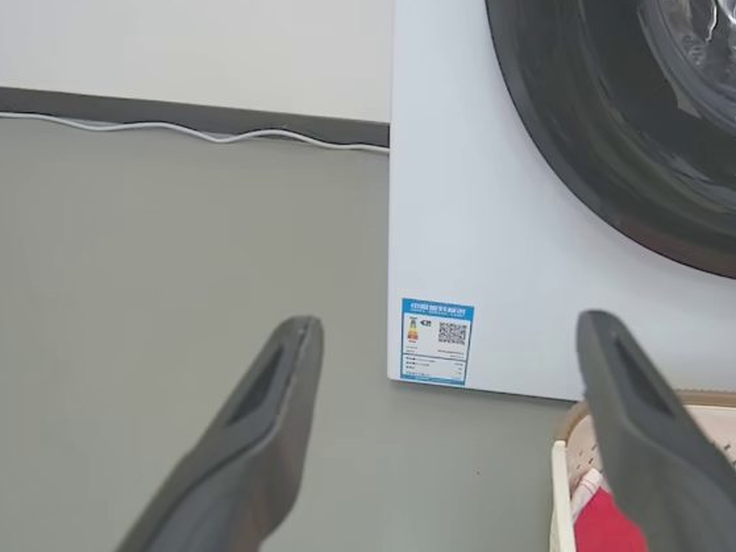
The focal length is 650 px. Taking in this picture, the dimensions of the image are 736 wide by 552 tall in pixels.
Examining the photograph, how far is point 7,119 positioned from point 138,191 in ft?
1.16

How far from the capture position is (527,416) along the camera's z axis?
25.22 inches

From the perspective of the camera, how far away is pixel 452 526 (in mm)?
544

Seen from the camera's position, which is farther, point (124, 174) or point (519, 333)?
point (124, 174)

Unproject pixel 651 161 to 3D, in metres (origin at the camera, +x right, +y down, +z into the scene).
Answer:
(0.194, -0.079, 0.424)

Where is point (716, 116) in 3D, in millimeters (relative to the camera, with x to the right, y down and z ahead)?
(236, -108, 411)

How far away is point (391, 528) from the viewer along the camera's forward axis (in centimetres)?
54.4

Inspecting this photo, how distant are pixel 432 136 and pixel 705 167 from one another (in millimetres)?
195

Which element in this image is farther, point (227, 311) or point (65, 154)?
point (65, 154)

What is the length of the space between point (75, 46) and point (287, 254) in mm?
518

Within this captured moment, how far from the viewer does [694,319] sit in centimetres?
51.5

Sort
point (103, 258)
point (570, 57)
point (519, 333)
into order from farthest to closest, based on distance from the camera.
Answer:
1. point (103, 258)
2. point (519, 333)
3. point (570, 57)

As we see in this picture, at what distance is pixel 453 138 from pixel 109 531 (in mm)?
414

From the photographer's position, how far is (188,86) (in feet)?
3.51

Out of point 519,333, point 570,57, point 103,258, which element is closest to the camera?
point 570,57

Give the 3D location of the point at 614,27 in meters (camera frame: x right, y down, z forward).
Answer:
(0.153, -0.155, 0.388)

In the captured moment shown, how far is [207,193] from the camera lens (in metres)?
0.98

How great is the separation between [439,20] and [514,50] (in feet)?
0.20

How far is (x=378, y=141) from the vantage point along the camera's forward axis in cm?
104.5

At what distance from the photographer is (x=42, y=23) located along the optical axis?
41.48 inches

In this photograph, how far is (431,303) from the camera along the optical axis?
0.58 meters

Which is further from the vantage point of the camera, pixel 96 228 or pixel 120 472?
pixel 96 228

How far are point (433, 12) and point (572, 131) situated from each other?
0.12 meters
